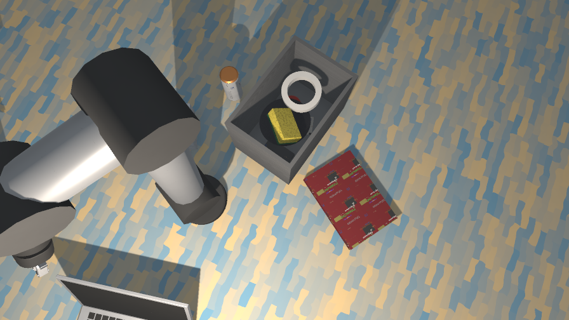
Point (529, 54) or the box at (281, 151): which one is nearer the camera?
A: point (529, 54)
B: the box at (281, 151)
B: the box at (281, 151)
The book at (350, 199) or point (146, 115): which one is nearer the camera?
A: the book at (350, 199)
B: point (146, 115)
B: point (146, 115)
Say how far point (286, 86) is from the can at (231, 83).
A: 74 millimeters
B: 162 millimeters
B: 162 millimeters
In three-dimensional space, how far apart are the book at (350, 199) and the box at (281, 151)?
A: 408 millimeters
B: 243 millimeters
B: 243 millimeters
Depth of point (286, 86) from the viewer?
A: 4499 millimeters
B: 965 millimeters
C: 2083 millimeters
B: 965 millimeters
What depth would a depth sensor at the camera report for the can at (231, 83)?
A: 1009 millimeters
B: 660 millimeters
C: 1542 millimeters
A: 1009 millimeters
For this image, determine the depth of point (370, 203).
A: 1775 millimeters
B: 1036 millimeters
B: 1036 millimeters
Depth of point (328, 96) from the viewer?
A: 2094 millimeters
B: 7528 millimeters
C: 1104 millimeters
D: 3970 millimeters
C: 1104 millimeters
